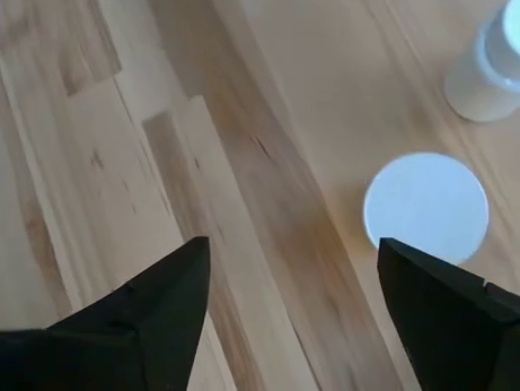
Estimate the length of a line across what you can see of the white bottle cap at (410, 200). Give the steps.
Physical size ≈ 4.5 cm
Opposite edges: (365, 191), (489, 217)
Size in the image = √((489 - 365)² + (217 - 191)²) = 127 px
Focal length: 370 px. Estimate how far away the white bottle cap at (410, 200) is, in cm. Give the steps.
Depth = focal length · physical size / size in the image = 370 · 4.5 / 127 = 13.1 cm
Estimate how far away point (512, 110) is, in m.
0.177
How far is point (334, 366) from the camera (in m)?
0.199
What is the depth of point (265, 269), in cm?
21.1
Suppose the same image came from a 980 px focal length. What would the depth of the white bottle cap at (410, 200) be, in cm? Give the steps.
Depth = focal length · physical size / size in the image = 980 · 4.5 / 127 = 34.7 cm
